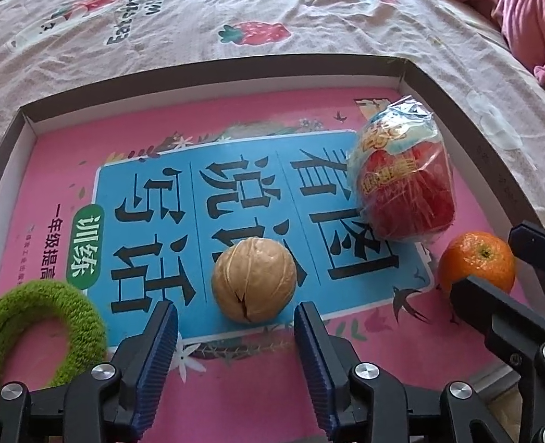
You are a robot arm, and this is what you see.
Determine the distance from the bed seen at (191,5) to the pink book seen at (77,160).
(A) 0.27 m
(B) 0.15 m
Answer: (A) 0.27 m
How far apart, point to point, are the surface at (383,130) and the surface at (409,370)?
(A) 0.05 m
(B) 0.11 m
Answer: (B) 0.11 m
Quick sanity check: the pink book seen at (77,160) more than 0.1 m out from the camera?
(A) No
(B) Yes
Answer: (B) Yes
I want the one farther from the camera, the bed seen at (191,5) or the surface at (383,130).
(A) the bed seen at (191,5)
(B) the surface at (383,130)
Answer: (A) the bed seen at (191,5)
